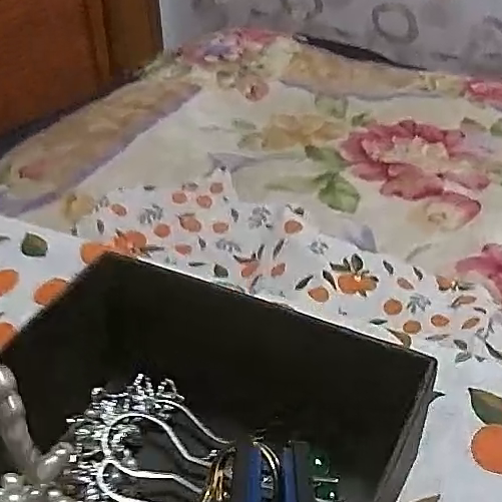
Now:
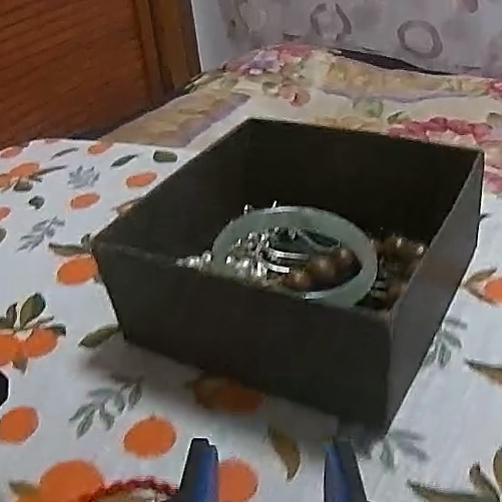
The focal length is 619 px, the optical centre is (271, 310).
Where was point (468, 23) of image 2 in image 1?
[447, 9]
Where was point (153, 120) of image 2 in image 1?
[92, 115]
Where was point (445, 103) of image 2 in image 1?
[416, 104]
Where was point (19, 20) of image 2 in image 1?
out of view
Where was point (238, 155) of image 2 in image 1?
[97, 303]
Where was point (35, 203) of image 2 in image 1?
out of view
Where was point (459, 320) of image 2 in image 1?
out of view
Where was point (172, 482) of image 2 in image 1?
out of view
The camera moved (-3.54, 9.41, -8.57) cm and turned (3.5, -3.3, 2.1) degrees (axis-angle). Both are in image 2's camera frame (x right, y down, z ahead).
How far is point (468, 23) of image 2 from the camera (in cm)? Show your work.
Same point in image 1: (447, 9)
Lens distortion: too large to triangulate
Estimated depth ≈ 183.7 cm
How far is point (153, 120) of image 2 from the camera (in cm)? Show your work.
Same point in image 1: (92, 115)
Lens distortion: too large to triangulate
Estimated depth ≈ 113.8 cm
